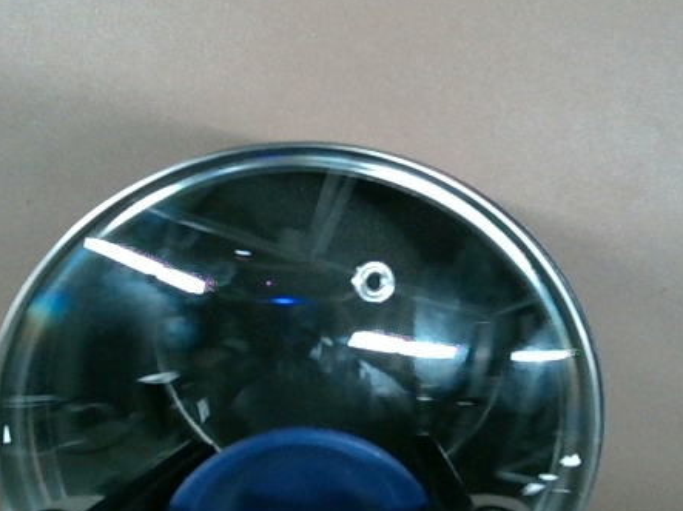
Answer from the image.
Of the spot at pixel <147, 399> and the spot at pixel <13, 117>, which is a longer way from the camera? the spot at pixel <13, 117>
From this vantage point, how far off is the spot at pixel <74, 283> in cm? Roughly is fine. 17 centimeters
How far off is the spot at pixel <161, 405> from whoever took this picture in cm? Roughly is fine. 18 centimeters
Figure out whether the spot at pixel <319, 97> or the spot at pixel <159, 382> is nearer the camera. the spot at pixel <159, 382>
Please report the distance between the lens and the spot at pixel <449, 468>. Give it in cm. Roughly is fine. 14 centimeters
